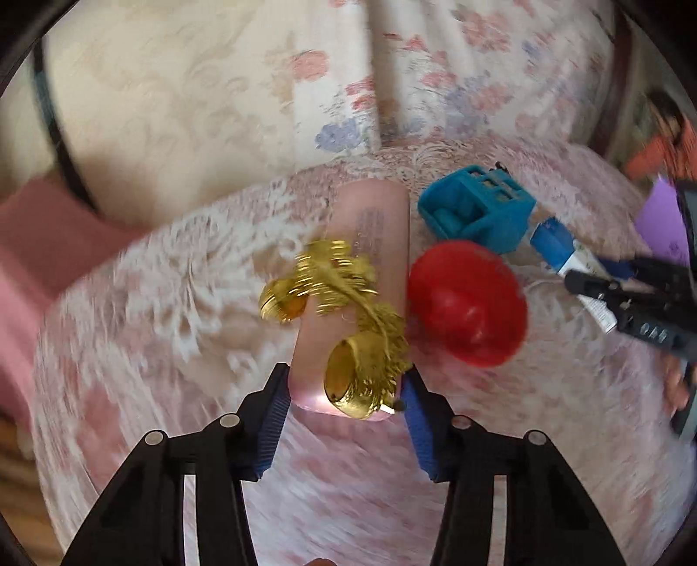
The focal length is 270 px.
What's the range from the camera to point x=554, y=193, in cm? 25.0cm
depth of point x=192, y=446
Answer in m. 0.064m
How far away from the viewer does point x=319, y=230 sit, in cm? 19.4cm
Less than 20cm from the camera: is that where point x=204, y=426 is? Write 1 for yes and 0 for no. 1
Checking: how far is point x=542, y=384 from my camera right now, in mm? 126mm
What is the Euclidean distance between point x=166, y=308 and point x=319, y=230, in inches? 4.9in
